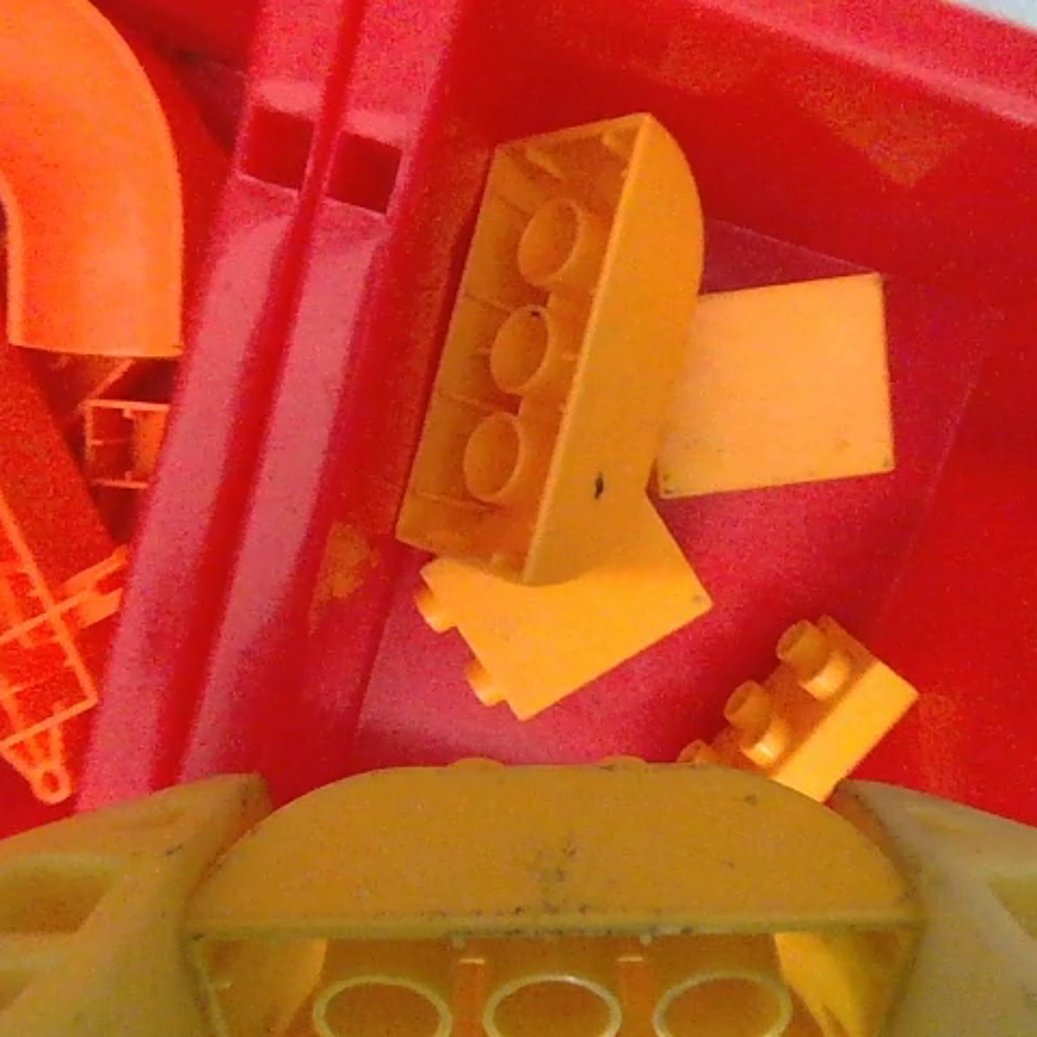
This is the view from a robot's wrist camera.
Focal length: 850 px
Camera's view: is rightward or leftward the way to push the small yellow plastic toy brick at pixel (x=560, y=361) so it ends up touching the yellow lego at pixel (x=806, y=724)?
rightward
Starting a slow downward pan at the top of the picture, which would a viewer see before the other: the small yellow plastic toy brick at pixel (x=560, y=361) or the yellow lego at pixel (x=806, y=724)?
the small yellow plastic toy brick
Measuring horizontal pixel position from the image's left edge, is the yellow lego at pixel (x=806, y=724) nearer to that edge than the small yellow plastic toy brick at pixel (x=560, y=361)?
no
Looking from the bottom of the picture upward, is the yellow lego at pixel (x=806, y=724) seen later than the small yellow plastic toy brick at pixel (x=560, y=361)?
no
